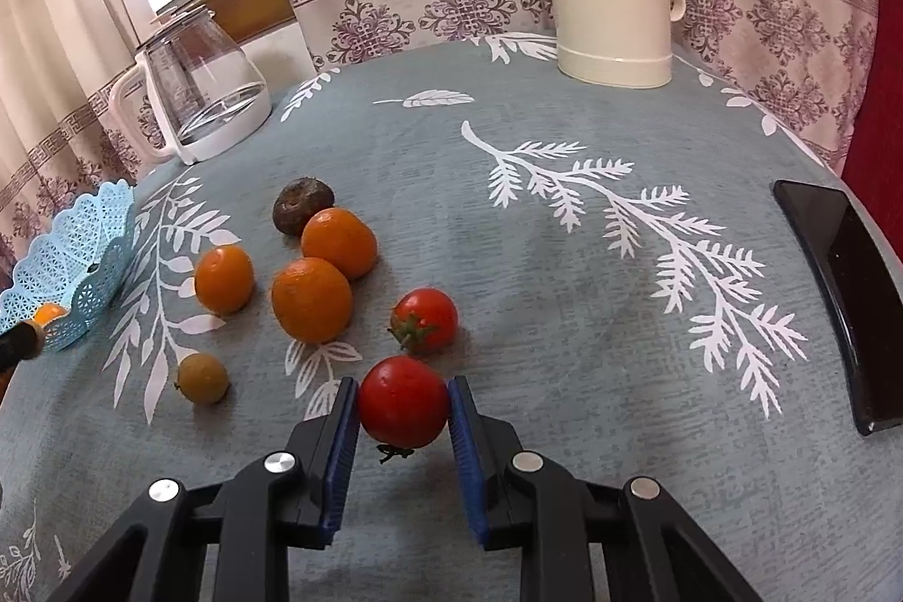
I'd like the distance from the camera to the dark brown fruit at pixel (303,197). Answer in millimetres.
About 243 mm.
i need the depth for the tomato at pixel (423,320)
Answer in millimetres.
About 152 mm.
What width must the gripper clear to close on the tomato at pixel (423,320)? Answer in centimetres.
About 2.7 cm.
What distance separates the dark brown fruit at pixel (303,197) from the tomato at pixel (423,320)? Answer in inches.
About 5.4 in.
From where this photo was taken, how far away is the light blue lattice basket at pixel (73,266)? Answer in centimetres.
About 32.7 cm.
